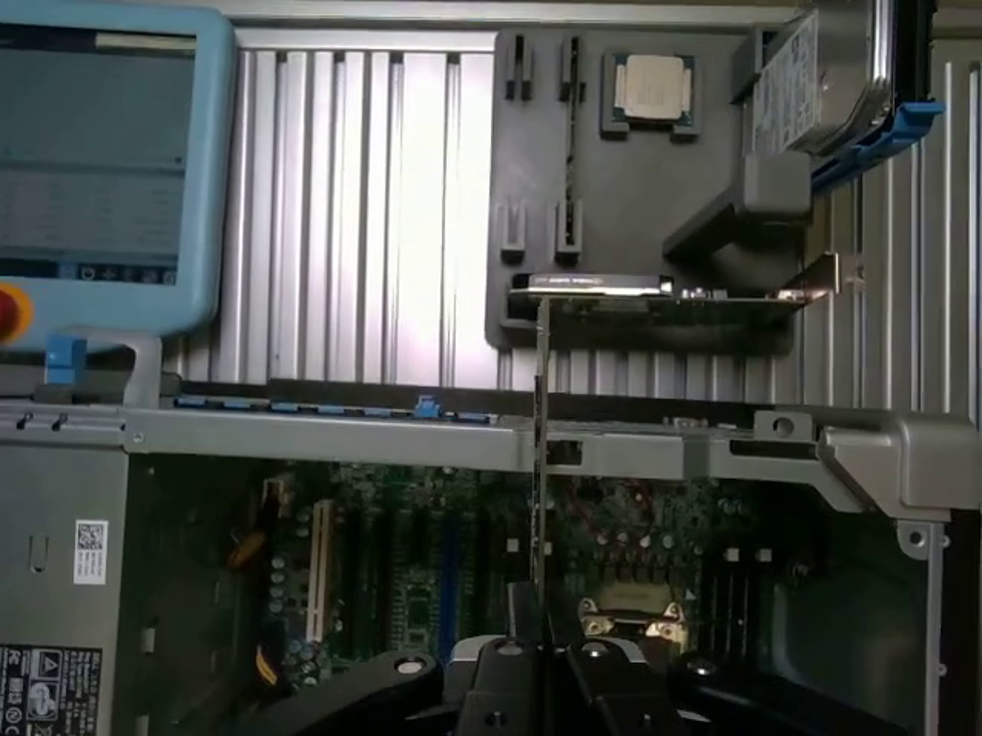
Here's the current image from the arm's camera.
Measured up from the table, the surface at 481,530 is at 19 mm.
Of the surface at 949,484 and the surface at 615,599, the surface at 615,599 is lower.
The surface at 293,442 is 171 mm above the table.
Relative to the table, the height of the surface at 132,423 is 171 mm.
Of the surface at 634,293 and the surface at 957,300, the surface at 634,293 is higher.
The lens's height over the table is 410 mm.
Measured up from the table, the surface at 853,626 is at 103 mm.
